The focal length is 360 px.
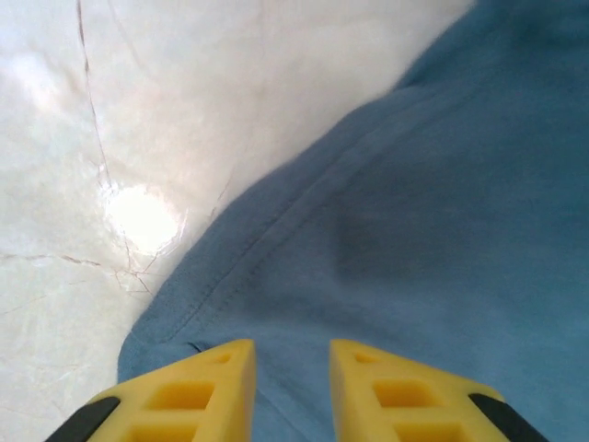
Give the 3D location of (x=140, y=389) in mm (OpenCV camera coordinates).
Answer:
(-28, 31, 66)

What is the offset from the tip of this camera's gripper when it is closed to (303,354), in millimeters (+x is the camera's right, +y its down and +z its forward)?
(4, 8, 26)

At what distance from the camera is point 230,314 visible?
11.3 centimetres

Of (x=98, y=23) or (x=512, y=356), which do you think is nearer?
(x=98, y=23)

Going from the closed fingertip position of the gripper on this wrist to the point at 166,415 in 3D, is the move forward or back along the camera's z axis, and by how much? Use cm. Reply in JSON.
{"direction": "back", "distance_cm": 3.4}

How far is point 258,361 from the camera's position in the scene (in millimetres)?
119

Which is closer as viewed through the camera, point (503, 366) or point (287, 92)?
point (287, 92)

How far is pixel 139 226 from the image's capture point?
0.111 metres

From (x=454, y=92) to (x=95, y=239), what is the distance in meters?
0.114

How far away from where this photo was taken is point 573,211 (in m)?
0.103

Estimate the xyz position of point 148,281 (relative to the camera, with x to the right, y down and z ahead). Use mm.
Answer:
(-46, 19, 117)

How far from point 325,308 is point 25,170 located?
0.329 ft

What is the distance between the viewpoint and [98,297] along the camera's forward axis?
0.119 m

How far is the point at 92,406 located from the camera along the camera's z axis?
0.061 metres

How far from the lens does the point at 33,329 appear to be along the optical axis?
4.87 inches

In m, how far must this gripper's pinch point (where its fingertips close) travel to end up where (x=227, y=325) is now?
0.030

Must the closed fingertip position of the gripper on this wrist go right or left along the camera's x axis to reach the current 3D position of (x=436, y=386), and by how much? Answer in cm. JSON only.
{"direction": "right", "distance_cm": 2.6}

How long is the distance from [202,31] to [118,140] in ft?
0.127

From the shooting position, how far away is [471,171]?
102 mm

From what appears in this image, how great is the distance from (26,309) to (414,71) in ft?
0.471

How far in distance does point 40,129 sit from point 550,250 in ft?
0.508

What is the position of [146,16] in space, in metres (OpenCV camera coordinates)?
(-0.038, -0.055, 0.095)

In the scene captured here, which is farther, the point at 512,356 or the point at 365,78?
the point at 512,356

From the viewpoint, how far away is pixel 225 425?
5.8 centimetres

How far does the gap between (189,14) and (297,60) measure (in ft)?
0.101
